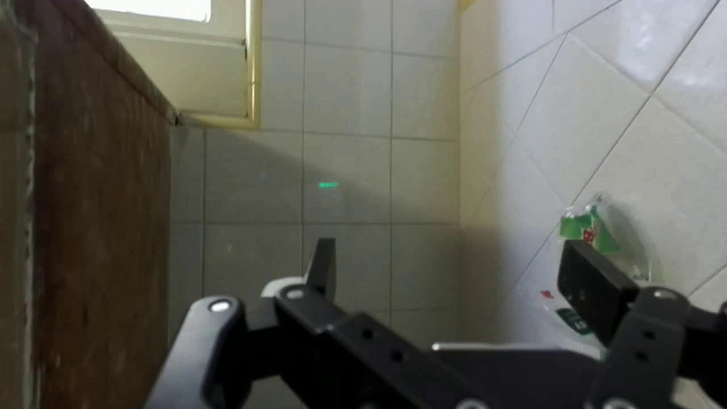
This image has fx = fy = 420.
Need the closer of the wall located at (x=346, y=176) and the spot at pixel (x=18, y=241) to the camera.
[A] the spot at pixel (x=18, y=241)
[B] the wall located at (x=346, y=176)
[A]
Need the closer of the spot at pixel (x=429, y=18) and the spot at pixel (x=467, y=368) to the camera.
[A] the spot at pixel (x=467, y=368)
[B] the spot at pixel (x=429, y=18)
[A]
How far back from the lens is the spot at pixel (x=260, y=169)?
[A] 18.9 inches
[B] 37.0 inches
[A]
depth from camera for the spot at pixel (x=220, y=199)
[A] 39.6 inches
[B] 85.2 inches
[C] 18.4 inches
[C]
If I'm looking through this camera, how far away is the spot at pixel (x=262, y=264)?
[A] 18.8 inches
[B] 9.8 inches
[A]
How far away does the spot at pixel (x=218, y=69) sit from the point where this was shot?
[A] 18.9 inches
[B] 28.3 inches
[A]
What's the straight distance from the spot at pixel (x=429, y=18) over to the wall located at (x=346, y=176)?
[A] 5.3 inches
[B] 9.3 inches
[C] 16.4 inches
[B]
